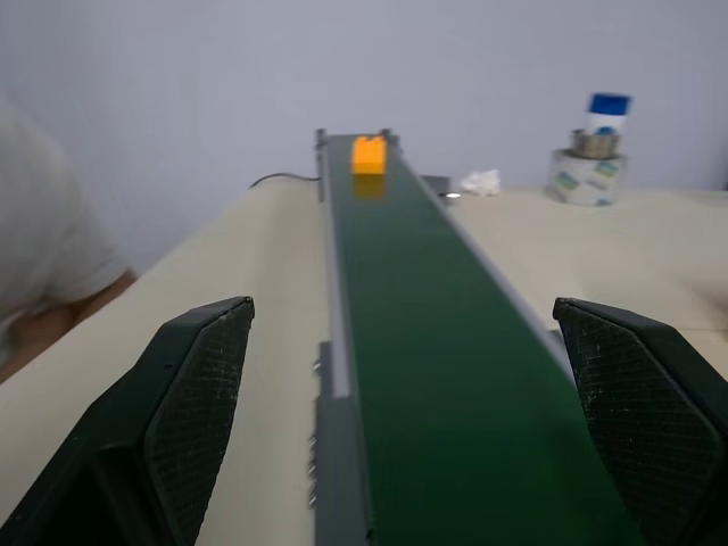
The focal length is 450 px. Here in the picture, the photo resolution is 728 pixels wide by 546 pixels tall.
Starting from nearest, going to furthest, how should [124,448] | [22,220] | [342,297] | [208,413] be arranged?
[124,448] < [208,413] < [342,297] < [22,220]

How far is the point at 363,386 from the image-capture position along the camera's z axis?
0.465ft

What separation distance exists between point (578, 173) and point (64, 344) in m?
0.579

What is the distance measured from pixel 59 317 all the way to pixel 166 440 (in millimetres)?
728

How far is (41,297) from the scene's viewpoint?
611 millimetres

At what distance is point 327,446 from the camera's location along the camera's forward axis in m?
0.114

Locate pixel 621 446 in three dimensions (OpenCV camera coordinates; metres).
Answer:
(0.045, 0.030, 0.077)

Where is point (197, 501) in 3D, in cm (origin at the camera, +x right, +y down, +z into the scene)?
(-2.6, 3.6, 7.0)

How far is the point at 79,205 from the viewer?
0.623 meters

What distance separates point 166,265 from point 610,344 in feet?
1.388

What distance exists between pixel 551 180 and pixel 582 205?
0.055 meters

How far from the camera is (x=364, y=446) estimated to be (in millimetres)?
117

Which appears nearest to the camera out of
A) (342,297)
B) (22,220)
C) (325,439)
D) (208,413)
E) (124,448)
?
(124,448)

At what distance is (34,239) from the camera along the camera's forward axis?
21.90 inches

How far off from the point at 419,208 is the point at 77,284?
1.892 feet

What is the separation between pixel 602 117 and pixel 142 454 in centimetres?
63.3

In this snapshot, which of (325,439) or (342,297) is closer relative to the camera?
(325,439)

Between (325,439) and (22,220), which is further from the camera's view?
(22,220)

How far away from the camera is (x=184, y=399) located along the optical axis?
0.218 ft

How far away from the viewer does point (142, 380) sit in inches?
2.55

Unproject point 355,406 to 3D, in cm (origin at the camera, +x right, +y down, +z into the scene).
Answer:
(-0.2, 3.8, 12.9)

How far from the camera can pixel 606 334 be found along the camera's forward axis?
0.082 m

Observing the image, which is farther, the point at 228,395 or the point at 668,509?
the point at 228,395
